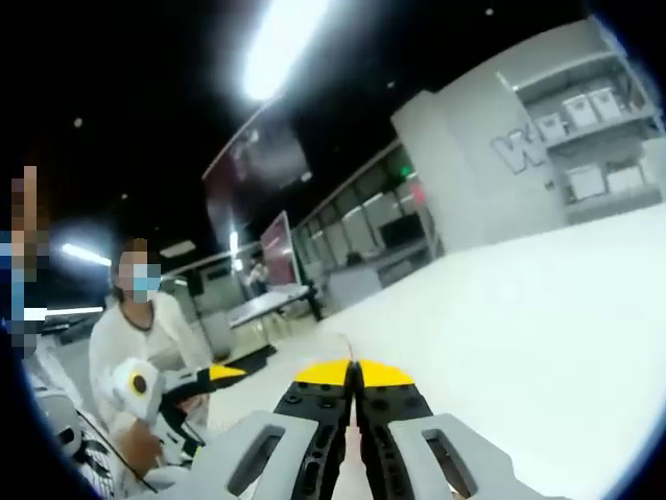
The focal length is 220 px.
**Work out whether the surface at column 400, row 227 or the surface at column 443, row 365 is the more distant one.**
The surface at column 400, row 227

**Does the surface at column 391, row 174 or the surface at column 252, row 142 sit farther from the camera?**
The surface at column 391, row 174

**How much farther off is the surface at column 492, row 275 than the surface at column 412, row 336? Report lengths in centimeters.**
About 12.3 centimetres

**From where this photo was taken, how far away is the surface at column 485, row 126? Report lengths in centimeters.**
About 186.7 centimetres

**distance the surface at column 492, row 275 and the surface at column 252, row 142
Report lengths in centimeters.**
About 88.6 centimetres

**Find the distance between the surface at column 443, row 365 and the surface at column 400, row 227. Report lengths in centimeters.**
About 319.7 centimetres

